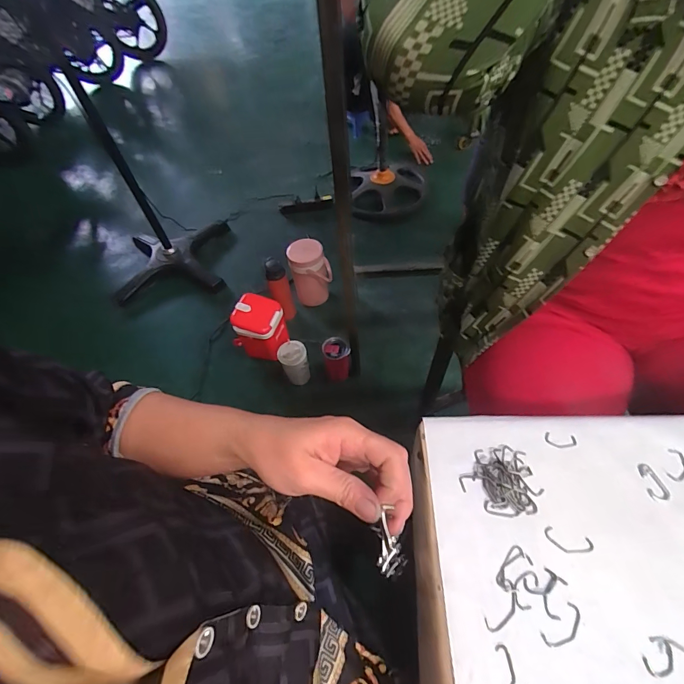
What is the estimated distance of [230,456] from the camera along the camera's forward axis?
0.290 meters

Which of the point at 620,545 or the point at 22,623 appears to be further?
the point at 620,545

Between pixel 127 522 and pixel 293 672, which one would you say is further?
pixel 293 672

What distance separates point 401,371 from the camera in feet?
5.340

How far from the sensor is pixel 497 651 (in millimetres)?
314

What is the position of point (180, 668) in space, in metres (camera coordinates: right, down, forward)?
(-0.072, 0.146, 0.167)

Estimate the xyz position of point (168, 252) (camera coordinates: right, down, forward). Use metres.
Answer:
(-0.831, -0.422, 1.835)

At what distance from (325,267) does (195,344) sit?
0.697 meters

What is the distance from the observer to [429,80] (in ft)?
0.799

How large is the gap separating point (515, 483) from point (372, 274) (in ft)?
3.226

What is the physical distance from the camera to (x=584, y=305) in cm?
51.3

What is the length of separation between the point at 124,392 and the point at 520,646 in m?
0.404

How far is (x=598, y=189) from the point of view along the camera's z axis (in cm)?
42.7

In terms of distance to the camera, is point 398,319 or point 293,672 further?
point 398,319

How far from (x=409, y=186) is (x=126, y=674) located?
2.317 m

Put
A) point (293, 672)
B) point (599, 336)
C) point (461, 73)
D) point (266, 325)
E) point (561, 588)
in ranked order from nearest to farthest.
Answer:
point (461, 73) < point (293, 672) < point (561, 588) < point (599, 336) < point (266, 325)

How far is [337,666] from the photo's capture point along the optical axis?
35.2 cm

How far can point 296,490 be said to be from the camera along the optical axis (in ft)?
0.829

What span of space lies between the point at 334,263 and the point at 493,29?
1.421m

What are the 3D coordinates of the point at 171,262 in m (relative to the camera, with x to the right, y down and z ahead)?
(-0.814, -0.373, 1.829)

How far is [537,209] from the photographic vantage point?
0.458 meters

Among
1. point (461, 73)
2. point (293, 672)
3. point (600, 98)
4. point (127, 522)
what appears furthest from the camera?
point (600, 98)

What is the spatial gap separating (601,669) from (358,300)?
4.716 feet
